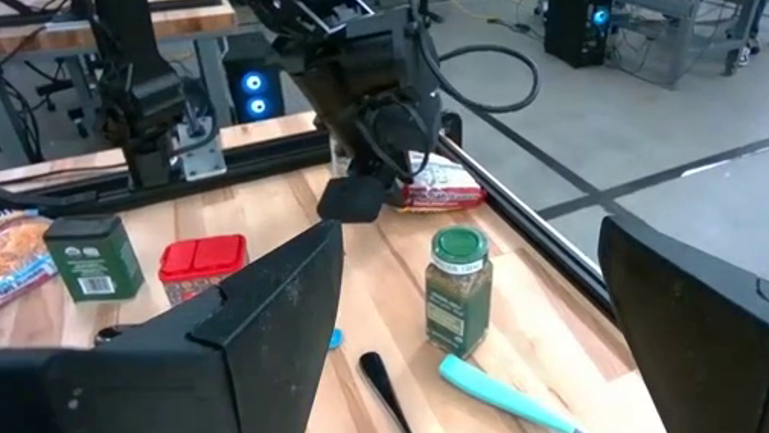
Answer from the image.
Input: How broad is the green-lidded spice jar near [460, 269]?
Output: Approximately 52 mm.
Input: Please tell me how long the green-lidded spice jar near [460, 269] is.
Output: Somewhere around 112 mm.
